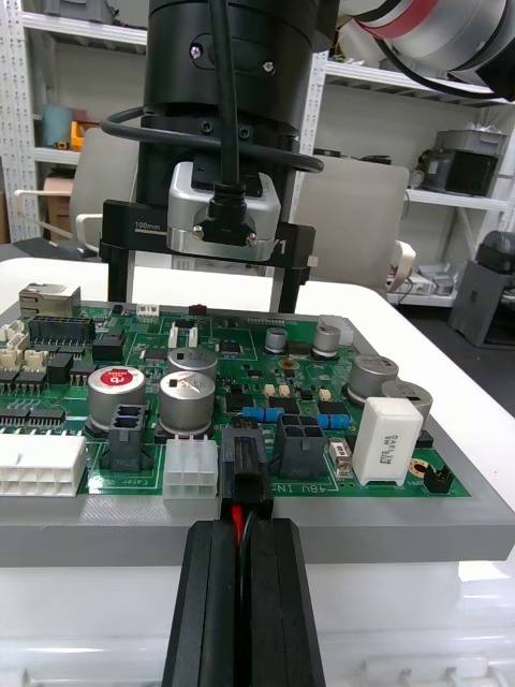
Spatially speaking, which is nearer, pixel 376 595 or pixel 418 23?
pixel 376 595

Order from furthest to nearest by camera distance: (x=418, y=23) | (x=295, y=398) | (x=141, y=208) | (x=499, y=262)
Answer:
(x=499, y=262), (x=418, y=23), (x=141, y=208), (x=295, y=398)

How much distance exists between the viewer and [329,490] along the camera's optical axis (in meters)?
0.122

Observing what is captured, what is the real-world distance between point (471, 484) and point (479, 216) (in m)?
3.260

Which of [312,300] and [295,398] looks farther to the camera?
[312,300]

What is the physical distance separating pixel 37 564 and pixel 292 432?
0.249 ft

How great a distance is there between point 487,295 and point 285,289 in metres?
2.697

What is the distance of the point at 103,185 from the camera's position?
5.975 feet

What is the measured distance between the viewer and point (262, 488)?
0.108 m

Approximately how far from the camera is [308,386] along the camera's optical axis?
17.8cm

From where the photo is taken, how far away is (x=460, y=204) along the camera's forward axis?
2714 millimetres

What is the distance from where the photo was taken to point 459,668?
13.4 cm

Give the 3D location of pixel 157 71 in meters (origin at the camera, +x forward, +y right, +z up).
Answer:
(0.199, -0.046, 0.129)

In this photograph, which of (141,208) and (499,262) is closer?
(141,208)

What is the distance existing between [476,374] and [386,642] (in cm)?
239.8

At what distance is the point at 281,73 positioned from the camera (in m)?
0.200

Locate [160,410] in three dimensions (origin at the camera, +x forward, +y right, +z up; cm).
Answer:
(14.0, -3.1, -2.3)

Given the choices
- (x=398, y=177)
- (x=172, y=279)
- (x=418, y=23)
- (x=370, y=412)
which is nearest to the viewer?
(x=370, y=412)

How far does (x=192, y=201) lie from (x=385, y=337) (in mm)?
562

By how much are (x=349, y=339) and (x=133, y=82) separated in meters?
2.933

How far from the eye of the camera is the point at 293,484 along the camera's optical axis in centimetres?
12.3

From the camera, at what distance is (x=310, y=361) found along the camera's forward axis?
0.202 m

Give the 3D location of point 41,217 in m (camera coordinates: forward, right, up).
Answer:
(2.269, -1.154, 0.677)
